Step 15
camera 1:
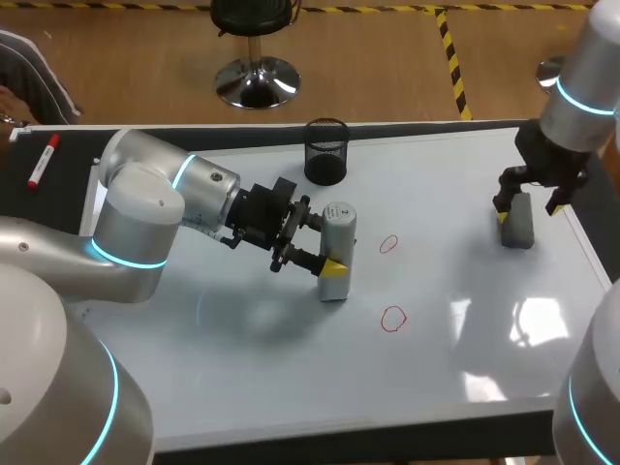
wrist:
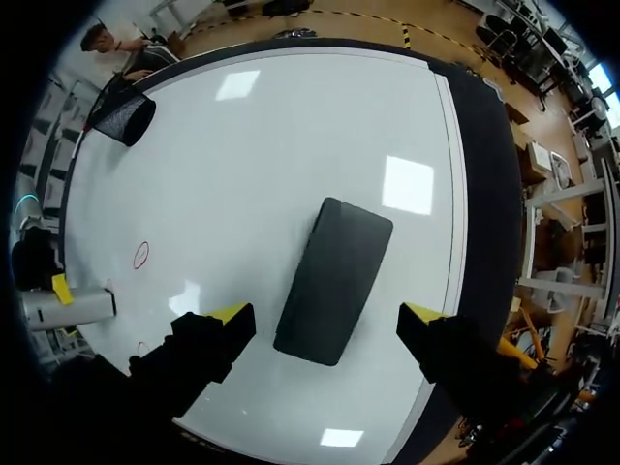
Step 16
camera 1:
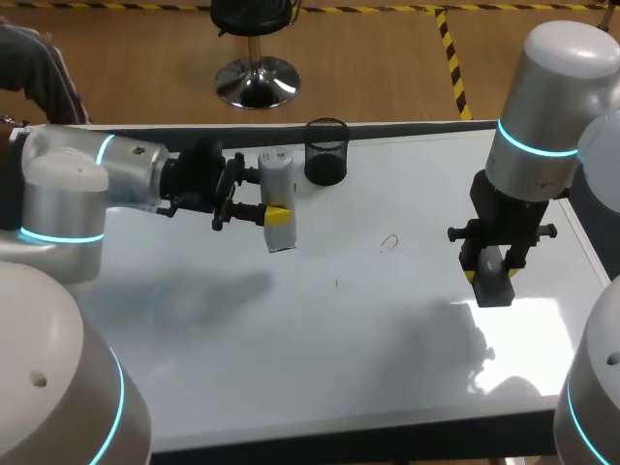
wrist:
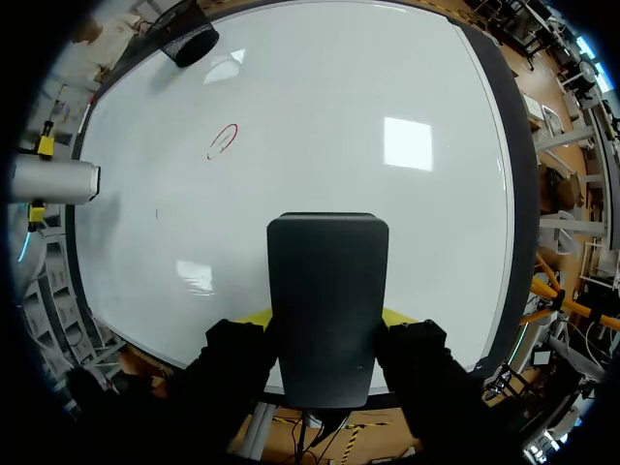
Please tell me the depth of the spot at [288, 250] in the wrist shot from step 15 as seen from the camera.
16.3 cm
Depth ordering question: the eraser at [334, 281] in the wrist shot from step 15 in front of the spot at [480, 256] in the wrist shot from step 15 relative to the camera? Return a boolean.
true
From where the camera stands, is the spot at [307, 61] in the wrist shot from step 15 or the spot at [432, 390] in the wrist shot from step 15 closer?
the spot at [432, 390] in the wrist shot from step 15
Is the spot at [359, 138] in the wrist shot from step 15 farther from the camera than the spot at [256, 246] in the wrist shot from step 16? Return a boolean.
false
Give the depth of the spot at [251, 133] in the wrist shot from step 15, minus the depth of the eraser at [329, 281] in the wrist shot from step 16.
8.9 cm
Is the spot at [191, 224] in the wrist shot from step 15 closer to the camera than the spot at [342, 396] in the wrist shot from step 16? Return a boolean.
false
